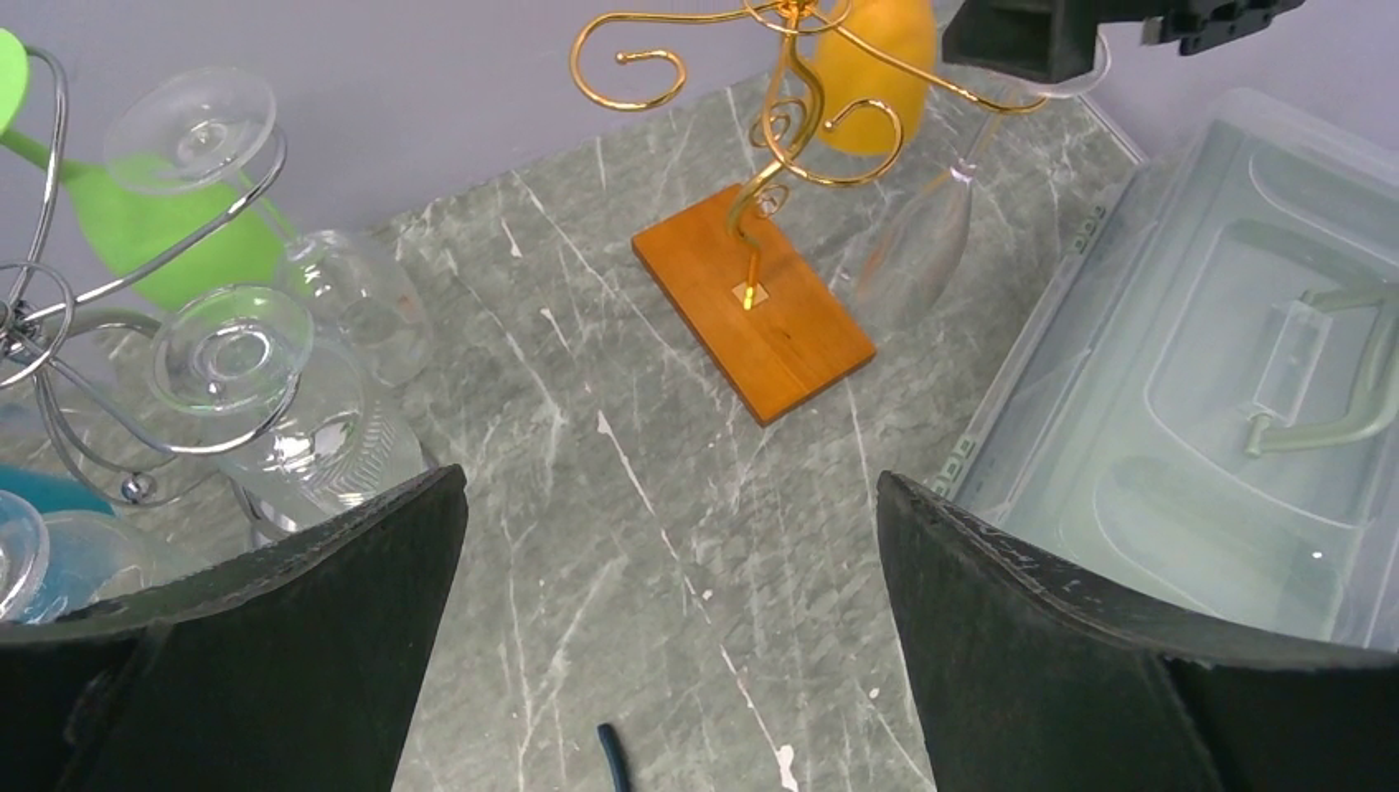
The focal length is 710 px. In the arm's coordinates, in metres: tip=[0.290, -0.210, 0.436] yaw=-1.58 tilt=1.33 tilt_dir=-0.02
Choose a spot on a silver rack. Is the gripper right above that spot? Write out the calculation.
Silver rack: pixel (37, 329)
Where the gripper would land: (663, 664)
Error right in the picture ~ -0.250 m
Error up in the picture ~ 0.092 m
Picture right, in the arm's axes = (cos(yaw), sin(yaw)) = (cos(-1.58), sin(-1.58)) = (-0.009, -1.000)
Picture up, in the arm's axes = (-sin(yaw), cos(yaw)) = (1.000, -0.009)
Move = error right * picture right + error up * picture up = -0.250 * (-0.009, -1.000) + 0.092 * (1.000, -0.009) = (0.094, 0.249) m
Target = tip + move = (0.290, -0.210) + (0.094, 0.249) = (0.384, 0.039) m
Distance to move = sqrt(0.094**2 + 0.249**2) = 0.266 m
Lined up (within 0.02 m)? 0.266 >= 0.02, so no
